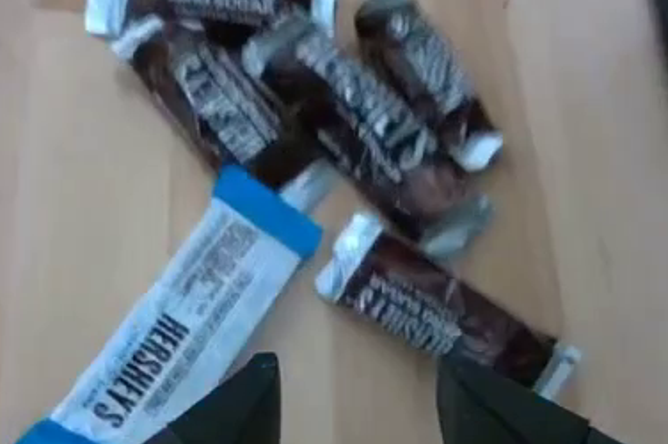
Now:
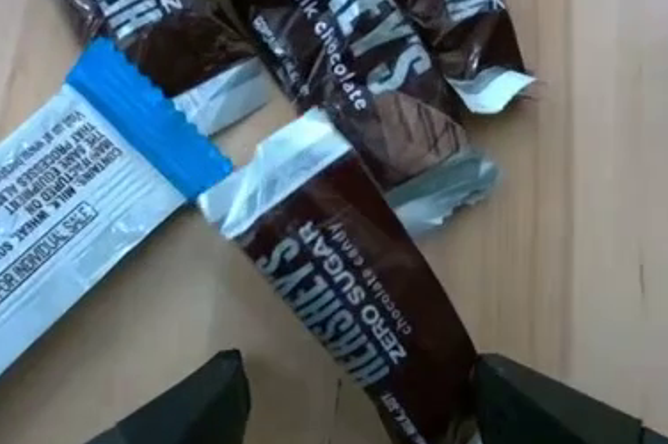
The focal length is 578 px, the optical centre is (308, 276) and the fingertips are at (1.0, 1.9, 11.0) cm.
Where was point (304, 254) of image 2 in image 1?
[377, 295]
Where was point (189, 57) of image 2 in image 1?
[283, 166]
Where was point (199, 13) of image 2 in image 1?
[287, 138]
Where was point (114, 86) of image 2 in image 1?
[245, 194]
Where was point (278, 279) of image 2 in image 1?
[367, 311]
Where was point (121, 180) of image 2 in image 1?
[261, 252]
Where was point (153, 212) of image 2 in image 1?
[284, 269]
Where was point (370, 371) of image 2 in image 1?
[440, 341]
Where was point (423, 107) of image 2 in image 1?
[437, 172]
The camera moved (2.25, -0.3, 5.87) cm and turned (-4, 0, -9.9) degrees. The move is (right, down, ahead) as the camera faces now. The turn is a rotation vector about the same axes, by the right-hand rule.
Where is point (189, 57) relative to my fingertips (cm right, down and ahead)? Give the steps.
Same point in image 1: (283, 166)
Lens distortion: small
Without the rotation = (283, 166) rotated by (4, 0, 9.9) degrees = (306, 121)
Parallax in x = 306 − 189 = 117 px
Pixels from centre = 306 − 308 = -2 px
Depth = (focal length × move right − pixels from centre × move ahead) / parallax = (578 × 2.25 − (-2) × 5.87) / 117 = (1300.5 − (-11.74)) / 117 = 1312.24 / 117 = 11.2 cm
Right of the camera = (x − centre x) × depth / focal length = (189 − 308) × 11.2 / 578 = -2.3 cm
Down from the camera = (y − centre y) × depth / focal length = (57 − 276) × 11.2 / 578 = -4.2 cm
From the fingertips = (right, down, depth) − fingertips = (-2.3, -4.2, 11.2) − (1.0, 1.9, 11.0) = (-3.3, -6.1, 0.2) cm
Would closing now pinch that exact spot? no
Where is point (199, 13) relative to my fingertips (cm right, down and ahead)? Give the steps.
Same point in image 1: (287, 138)
Lens distortion: small
Without the rotation = (287, 138) rotated by (4, 0, 9.9) degrees = (315, 93)
Parallax in x = 315 − 199 = 116 px
Pixels from centre = 315 − 308 = 7 px
Depth = (focal length × move right − pixels from centre × move ahead) / parallax = (578 × 2.25 − 7 × 5.87) / 116 = (1300.5 − 41.09) / 116 = 1259.41 / 116 = 10.9 cm
Right of the camera = (x − centre x) × depth / focal length = (199 − 308) × 10.9 / 578 = -2.1 cm
Down from the camera = (y − centre y) × depth / focal length = (13 − 276) × 10.9 / 578 = -5.0 cm
From the fingertips = (right, down, depth) − fingertips = (-2.1, -5.0, 10.9) − (1.0, 1.9, 11.0) = (-3.1, -6.9, -0.1) cm
Would closing now pinch that exact spot? no
